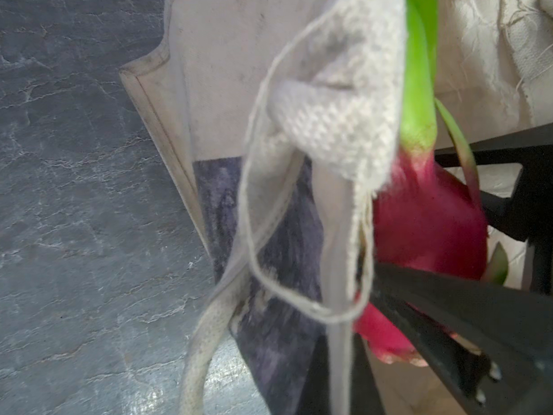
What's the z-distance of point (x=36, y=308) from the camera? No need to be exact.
I'd say 298 millimeters.
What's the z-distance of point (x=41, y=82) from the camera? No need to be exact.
I'd say 302 millimeters.
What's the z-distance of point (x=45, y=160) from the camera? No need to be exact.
I'd say 301 millimeters.
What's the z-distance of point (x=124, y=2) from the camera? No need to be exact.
I'd say 318 millimeters.
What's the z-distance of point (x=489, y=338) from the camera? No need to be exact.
I'd say 82 millimeters.
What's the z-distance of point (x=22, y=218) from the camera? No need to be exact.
I'd say 297 millimeters.
